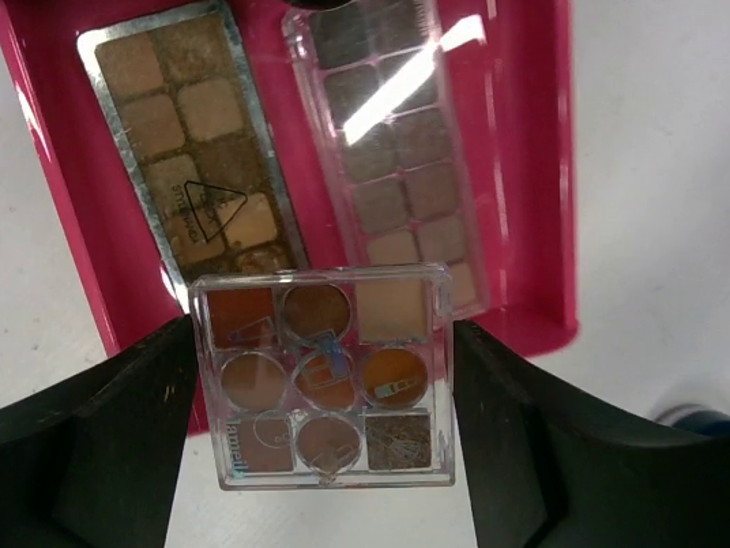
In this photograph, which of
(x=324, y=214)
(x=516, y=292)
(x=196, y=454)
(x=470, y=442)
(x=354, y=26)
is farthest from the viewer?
(x=196, y=454)

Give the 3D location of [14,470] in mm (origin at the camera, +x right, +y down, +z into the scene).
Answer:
(-44, 25, 64)

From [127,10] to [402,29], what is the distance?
3.56 inches

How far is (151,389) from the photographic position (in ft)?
0.36

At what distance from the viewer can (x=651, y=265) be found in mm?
294

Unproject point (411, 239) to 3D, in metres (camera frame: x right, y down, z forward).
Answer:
(0.019, -0.014, 0.214)

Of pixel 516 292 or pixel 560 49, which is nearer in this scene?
pixel 560 49

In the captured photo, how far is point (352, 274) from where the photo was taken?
138mm

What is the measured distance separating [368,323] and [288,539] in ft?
0.62

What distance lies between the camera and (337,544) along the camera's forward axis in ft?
0.91

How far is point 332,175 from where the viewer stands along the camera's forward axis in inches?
7.79

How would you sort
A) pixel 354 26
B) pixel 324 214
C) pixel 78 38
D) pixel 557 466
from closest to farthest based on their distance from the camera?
pixel 557 466, pixel 78 38, pixel 354 26, pixel 324 214

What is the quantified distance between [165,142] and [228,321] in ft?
0.25

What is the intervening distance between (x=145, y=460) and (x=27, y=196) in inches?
7.40

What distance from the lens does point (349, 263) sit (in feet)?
0.69

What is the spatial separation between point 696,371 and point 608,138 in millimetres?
141

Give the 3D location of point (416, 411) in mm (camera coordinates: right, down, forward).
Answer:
(13, 36, 140)

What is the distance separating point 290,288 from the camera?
0.14m

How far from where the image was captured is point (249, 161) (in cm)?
18.6

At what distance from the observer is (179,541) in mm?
264

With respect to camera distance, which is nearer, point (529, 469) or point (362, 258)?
point (529, 469)

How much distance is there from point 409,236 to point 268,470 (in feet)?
0.35

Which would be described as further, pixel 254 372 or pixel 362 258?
pixel 362 258
